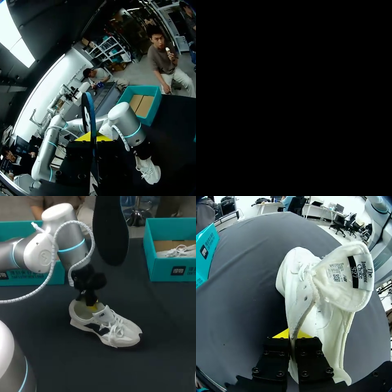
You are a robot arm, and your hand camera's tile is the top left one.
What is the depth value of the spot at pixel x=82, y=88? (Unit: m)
2.542 metres.
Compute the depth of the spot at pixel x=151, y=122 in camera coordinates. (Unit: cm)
55.8 centimetres.
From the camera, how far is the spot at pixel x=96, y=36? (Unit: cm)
287.9 centimetres.
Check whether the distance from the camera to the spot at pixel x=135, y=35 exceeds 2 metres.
Yes.
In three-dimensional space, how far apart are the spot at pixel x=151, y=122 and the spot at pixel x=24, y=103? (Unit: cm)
534.6 centimetres.
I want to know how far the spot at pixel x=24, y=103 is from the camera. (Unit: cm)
345.2 centimetres.
